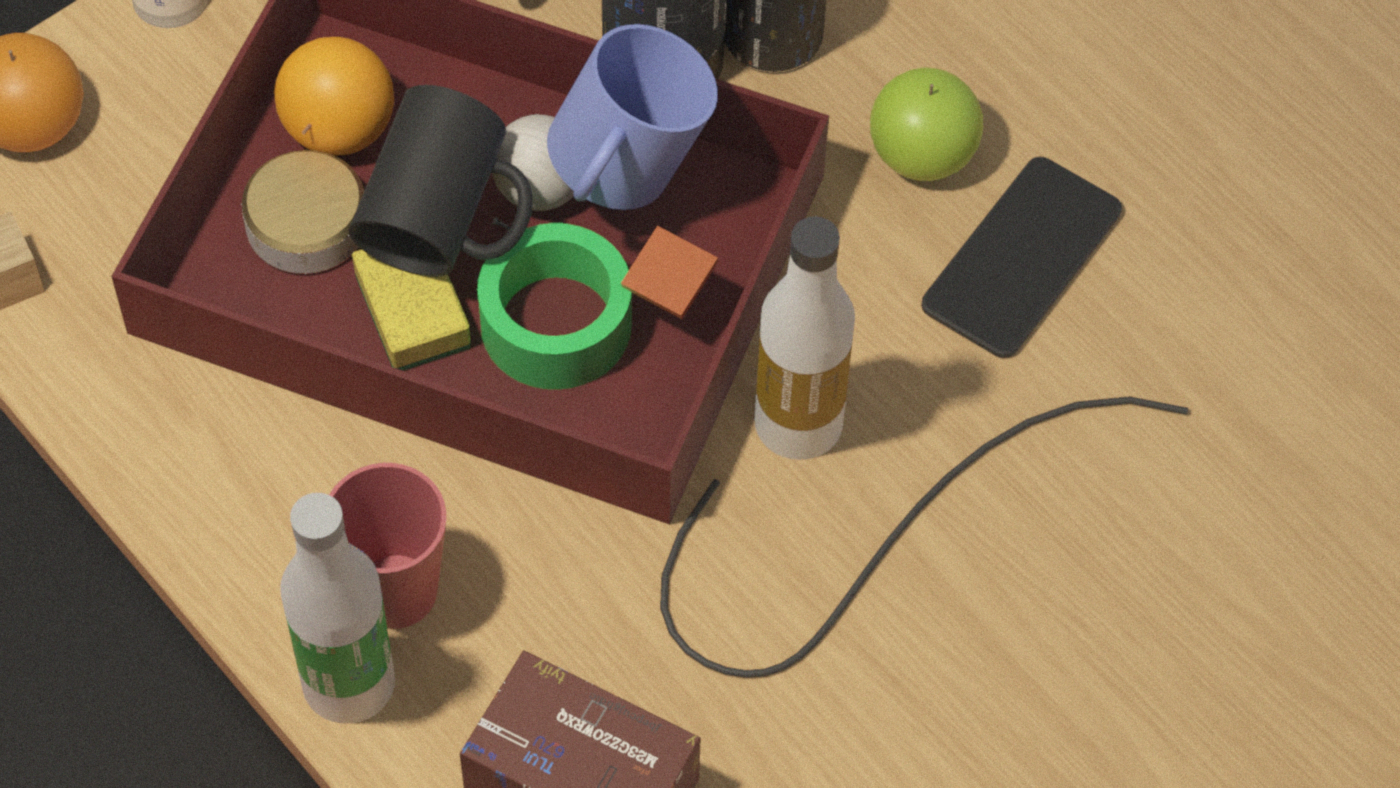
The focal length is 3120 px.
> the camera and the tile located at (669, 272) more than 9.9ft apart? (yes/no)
No.
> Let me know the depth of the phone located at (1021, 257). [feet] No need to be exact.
7ft.
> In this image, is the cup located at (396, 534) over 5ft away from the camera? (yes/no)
Yes.
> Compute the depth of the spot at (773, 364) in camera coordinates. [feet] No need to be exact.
I'd estimate 7ft.
